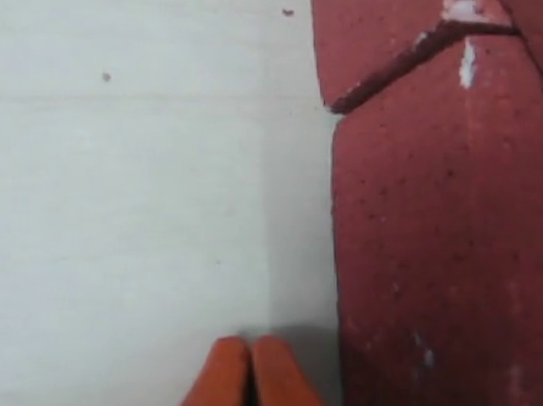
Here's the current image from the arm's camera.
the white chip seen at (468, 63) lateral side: right
